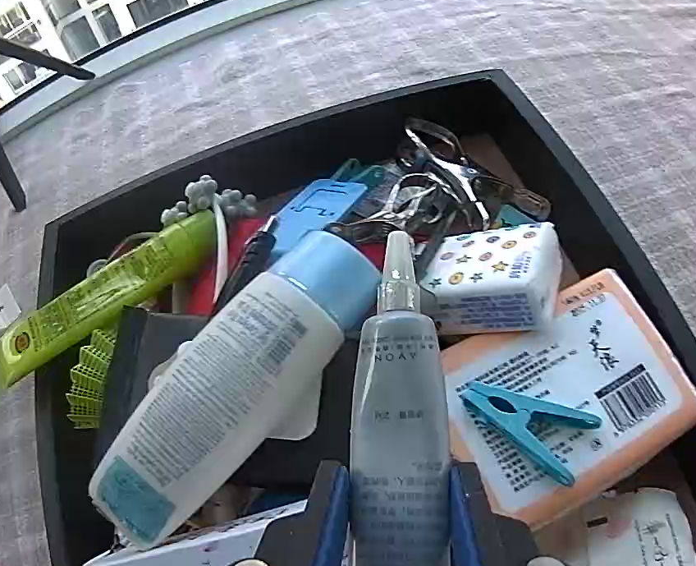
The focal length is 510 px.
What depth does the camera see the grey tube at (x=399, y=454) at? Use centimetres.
11.4 centimetres.

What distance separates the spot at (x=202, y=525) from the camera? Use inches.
7.4 inches.

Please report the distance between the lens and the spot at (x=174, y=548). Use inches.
5.8 inches.

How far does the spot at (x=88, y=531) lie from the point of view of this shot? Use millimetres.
203 millimetres.

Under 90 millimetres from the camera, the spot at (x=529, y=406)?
No.

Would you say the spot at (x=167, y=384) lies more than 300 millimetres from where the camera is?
No.

